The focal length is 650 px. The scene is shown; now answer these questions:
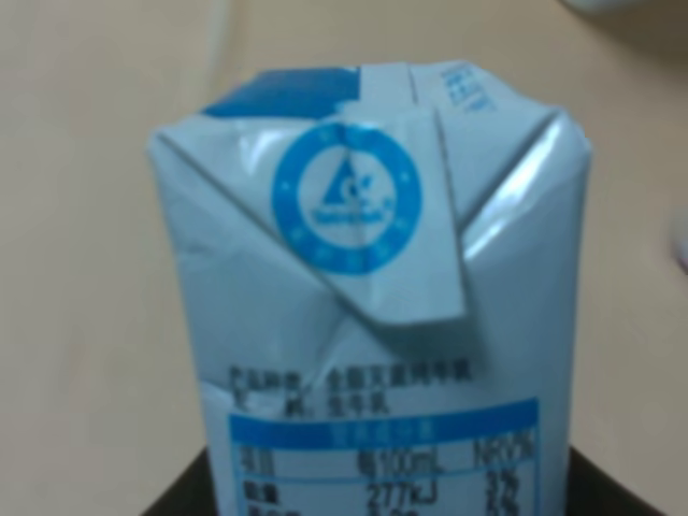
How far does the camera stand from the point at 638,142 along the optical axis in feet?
1.165

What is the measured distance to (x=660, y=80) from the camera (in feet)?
1.196

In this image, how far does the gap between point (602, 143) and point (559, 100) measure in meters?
0.034

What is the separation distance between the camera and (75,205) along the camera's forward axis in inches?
14.06

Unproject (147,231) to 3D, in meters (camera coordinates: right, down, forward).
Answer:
(-0.106, -0.015, 0.353)

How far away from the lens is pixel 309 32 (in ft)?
1.271

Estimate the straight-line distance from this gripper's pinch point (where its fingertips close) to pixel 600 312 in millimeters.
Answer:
245

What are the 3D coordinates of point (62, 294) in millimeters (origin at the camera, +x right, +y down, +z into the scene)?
(-151, 19, 352)

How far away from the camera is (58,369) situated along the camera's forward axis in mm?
341

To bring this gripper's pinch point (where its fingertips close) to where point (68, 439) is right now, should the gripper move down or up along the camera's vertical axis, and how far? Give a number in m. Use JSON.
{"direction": "down", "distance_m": 0.059}

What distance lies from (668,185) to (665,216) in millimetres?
18

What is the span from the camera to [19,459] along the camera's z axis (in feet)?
1.057

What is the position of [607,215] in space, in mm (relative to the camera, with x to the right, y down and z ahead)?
(137, -23, 345)

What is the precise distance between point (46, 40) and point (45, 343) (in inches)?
6.94

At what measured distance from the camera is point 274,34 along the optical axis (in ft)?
1.268

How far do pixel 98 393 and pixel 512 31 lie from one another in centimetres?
30.3

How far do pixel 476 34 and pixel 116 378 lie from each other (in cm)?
27.8

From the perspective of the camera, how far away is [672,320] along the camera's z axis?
0.325 meters

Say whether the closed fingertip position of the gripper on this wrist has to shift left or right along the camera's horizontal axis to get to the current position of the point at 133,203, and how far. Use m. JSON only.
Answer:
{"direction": "left", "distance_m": 0.117}

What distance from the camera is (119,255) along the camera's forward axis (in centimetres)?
35.2

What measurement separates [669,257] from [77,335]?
1.006ft

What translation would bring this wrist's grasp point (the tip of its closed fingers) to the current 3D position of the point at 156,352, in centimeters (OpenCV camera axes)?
(-10.1, 1.9, 22.3)
